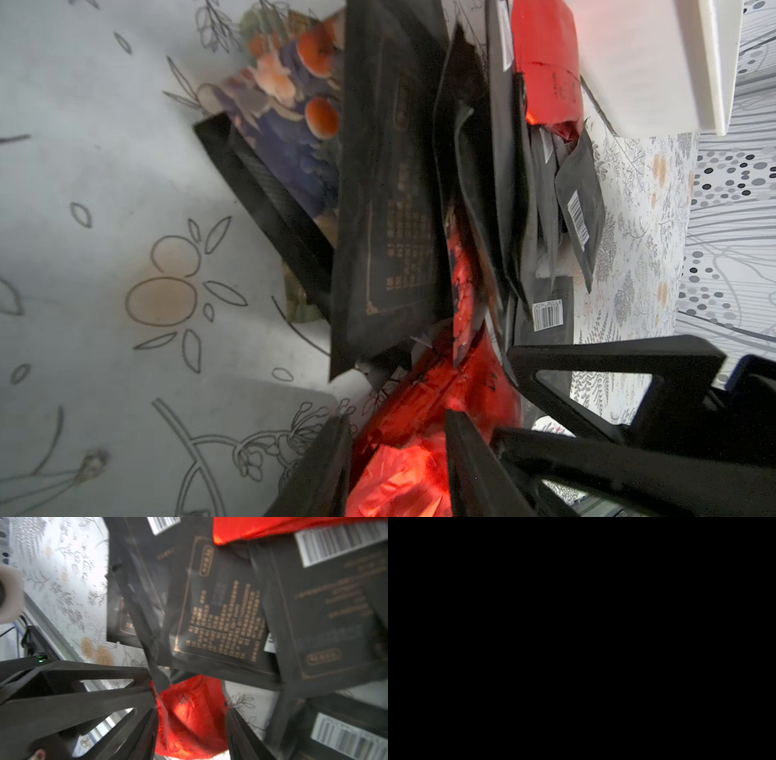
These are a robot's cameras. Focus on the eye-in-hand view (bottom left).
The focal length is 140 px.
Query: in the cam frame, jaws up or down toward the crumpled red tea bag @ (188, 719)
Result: Go down.
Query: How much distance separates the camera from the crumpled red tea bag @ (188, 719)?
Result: It's roughly 4 inches from the lens.
